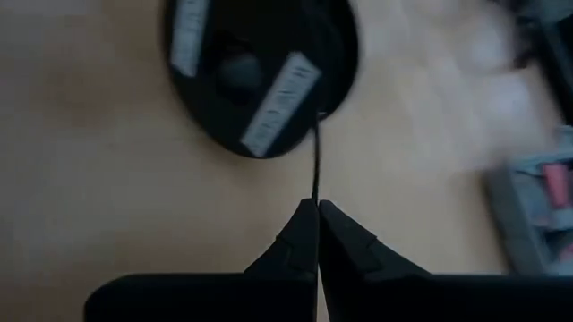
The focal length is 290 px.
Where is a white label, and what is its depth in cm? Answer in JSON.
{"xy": [299, 74], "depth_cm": 10.3}
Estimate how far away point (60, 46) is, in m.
0.114
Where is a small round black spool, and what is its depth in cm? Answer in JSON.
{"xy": [234, 45], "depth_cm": 10.7}
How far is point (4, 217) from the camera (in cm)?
9.3
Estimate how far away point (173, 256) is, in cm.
11.2
